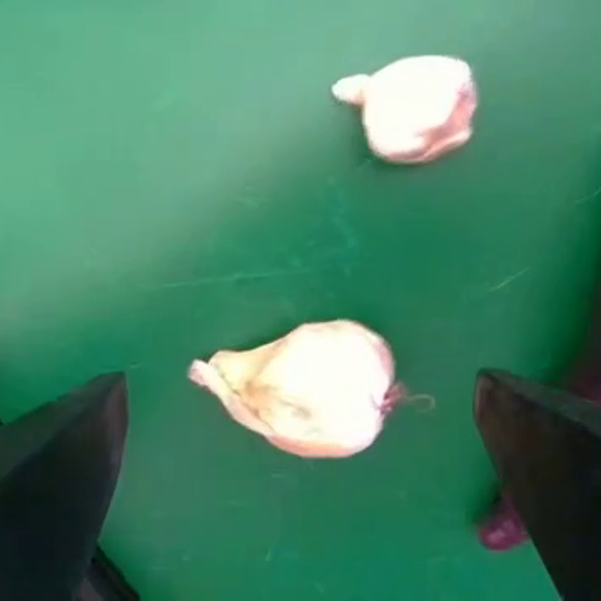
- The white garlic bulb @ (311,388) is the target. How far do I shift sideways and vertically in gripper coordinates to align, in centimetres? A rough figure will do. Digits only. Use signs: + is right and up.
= 1, -2
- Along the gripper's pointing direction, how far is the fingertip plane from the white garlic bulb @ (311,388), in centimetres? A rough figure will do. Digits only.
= 4
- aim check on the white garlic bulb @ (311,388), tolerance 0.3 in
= No
